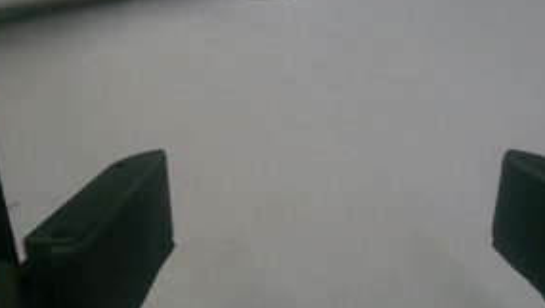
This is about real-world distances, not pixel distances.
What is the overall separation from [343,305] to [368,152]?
0.10 m

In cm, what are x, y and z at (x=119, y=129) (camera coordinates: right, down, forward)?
(-9.7, -1.6, 26.8)

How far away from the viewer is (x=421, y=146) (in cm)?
24.2

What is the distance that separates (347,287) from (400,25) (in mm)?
259

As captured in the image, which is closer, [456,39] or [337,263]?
[337,263]

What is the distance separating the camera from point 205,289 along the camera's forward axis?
182 mm

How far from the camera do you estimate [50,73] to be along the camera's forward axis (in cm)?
32.5

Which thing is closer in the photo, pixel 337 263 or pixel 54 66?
pixel 337 263

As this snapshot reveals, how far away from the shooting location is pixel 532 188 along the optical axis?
0.09 metres

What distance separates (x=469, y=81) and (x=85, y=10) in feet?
1.17

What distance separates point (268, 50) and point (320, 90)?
0.07 m

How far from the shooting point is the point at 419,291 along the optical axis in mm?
175

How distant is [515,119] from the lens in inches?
10.06

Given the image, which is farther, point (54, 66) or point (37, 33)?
point (37, 33)

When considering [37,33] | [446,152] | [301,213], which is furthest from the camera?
[37,33]

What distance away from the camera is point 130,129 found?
0.27 metres

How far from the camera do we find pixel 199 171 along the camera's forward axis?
0.24m

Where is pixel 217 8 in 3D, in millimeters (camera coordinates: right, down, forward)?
(-53, -140, 400)

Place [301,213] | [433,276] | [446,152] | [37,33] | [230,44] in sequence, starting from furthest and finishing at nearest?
[37,33] > [230,44] > [446,152] > [301,213] > [433,276]

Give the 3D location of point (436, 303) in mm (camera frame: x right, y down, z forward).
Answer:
(68, 62, 171)

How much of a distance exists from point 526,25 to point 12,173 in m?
0.40

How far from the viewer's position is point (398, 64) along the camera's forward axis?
31.0 cm

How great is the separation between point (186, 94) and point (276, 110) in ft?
0.22
